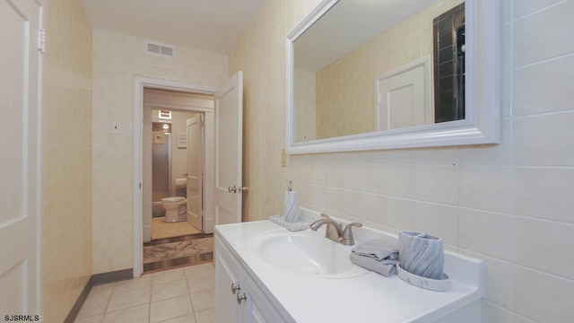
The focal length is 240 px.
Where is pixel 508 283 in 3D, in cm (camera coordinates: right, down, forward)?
(55, 30, 61)

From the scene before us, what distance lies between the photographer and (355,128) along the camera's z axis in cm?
108

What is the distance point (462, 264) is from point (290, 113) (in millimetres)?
1145

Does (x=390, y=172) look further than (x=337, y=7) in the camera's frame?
No

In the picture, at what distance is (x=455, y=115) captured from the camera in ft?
2.32

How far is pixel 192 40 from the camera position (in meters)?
2.59

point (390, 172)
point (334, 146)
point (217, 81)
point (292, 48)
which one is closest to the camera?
point (390, 172)

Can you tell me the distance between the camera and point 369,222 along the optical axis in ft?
3.23

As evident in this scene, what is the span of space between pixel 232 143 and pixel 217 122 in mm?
576

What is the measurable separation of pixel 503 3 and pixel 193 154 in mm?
4405

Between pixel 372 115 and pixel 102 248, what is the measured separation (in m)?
2.75

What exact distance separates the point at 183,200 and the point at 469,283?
475cm

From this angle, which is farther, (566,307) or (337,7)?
(337,7)

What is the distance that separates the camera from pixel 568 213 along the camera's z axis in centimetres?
52

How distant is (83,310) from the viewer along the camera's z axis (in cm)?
191

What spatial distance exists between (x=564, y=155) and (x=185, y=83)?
2891 mm

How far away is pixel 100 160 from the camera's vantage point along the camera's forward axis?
2.36m

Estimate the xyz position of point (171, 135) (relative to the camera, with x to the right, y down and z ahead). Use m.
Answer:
(-2.65, -0.59, 5.61)

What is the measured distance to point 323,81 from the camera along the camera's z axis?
1310mm

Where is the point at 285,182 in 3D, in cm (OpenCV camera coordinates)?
(-1, 14, 163)

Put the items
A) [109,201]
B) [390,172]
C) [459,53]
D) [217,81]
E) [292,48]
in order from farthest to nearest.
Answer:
[217,81], [109,201], [292,48], [390,172], [459,53]

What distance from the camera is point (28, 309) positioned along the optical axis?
1150mm
